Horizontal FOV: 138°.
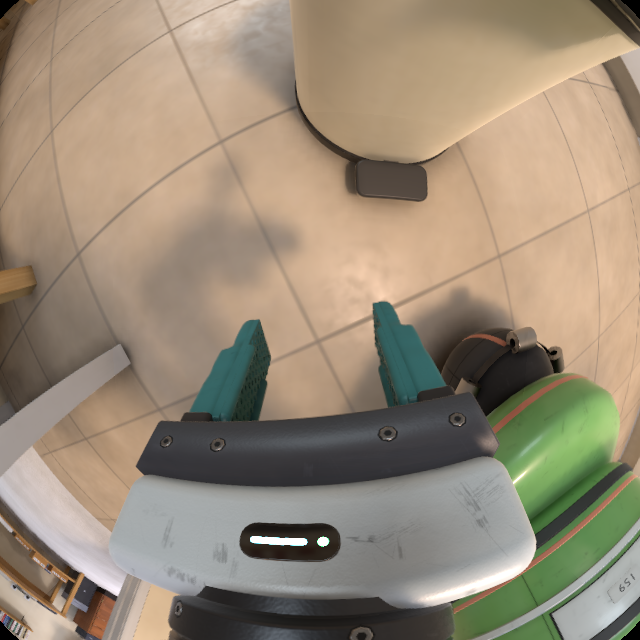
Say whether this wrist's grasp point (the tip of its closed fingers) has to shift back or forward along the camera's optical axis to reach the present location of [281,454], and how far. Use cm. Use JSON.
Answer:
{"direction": "back", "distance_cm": 9.7}

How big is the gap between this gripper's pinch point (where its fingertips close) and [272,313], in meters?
0.230

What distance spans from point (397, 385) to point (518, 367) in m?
0.263

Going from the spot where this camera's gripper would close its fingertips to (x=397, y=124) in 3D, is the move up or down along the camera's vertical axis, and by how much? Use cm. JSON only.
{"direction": "up", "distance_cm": 18.5}

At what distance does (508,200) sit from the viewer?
33.4 centimetres

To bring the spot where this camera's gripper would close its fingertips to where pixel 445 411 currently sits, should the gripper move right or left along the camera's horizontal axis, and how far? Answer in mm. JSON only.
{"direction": "right", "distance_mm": 32}

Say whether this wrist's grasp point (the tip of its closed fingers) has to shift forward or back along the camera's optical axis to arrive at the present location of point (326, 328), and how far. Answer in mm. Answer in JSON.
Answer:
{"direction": "forward", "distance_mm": 229}

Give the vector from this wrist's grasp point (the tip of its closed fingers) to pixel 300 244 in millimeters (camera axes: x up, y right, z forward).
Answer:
(109, -26, 196)

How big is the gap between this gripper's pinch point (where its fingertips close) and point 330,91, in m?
0.217

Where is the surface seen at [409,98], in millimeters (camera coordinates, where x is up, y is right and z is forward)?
(166, 67, 142)

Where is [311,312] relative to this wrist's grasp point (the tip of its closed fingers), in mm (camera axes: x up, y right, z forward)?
(17, -11, 222)

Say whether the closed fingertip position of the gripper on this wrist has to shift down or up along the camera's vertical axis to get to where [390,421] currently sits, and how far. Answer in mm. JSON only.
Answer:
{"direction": "down", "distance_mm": 18}

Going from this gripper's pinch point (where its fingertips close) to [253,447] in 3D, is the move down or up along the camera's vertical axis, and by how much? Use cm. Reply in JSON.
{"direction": "down", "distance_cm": 2.5}

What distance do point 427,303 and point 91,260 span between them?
0.571 m

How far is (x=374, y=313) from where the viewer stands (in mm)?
136

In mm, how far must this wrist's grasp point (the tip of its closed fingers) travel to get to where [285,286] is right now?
222

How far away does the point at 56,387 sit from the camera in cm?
21.2

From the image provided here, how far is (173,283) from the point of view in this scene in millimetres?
355

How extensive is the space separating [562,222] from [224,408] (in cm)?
61.7

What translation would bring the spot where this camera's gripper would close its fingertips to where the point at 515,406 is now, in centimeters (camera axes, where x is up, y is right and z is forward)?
(-8.0, 19.7, 5.2)
